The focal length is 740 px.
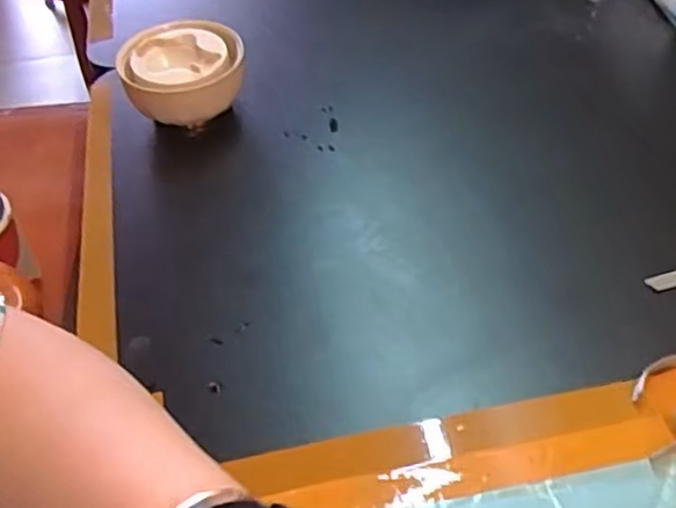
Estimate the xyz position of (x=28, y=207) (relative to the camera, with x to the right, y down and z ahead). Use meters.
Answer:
(-0.473, -0.072, 1.114)

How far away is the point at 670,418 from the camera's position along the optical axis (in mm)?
373

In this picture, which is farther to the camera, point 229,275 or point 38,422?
point 229,275

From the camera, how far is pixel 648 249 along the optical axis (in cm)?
44.6

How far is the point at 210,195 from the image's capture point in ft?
1.68

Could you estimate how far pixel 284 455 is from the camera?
0.37 meters

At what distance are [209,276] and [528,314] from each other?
189 mm

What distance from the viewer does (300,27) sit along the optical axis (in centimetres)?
66.5

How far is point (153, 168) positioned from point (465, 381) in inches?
10.89

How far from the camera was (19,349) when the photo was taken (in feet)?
1.10

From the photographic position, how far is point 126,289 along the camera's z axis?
0.45m

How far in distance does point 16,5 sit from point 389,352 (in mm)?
2035

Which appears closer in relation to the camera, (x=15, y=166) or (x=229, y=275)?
(x=229, y=275)

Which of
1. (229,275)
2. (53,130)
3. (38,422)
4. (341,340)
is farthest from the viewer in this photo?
(53,130)

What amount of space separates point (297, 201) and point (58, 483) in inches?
9.97

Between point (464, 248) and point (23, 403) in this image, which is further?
point (464, 248)

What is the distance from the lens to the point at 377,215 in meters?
0.48

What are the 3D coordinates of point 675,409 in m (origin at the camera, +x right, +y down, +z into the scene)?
(0.166, 0.077, 0.376)

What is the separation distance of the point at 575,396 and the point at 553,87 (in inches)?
11.05

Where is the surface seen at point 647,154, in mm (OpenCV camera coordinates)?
(211, -68, 508)

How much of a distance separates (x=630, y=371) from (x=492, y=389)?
0.236ft

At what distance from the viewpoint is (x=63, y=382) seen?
317mm

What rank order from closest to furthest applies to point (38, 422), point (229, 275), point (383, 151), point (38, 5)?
point (38, 422) → point (229, 275) → point (383, 151) → point (38, 5)
